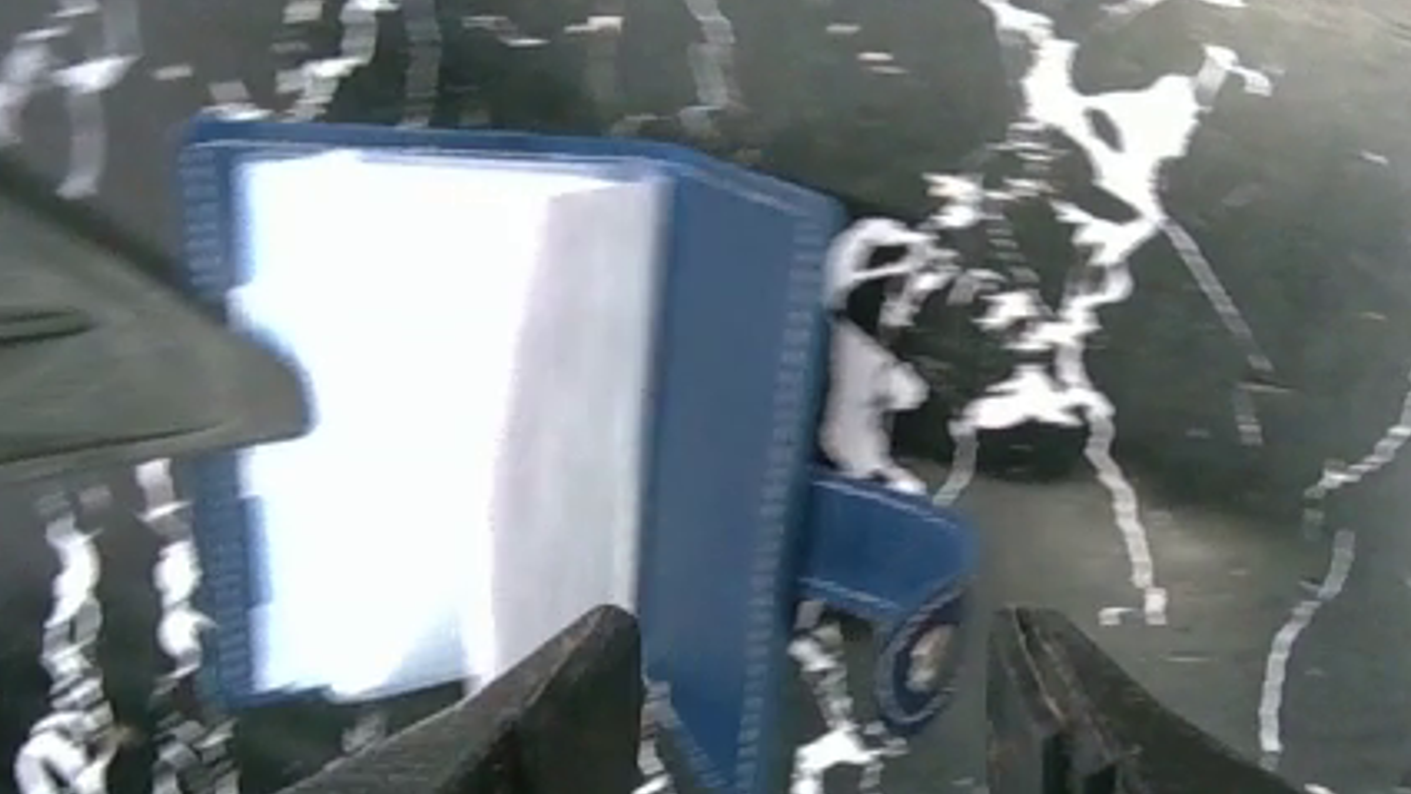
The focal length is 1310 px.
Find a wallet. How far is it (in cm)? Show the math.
Location: (552, 337)
Edges: (237, 452), (939, 507)
Size in pixels = √((939 − 237)² + (507 − 452)²) = 704 px
Physical size ≈ 12.2 cm
Depth = focal length × physical size / size in pixels = 1310 × 12.2 / 704 = 22.7 cm
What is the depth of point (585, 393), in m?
0.23
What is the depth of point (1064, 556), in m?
0.24
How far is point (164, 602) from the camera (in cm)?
32.0
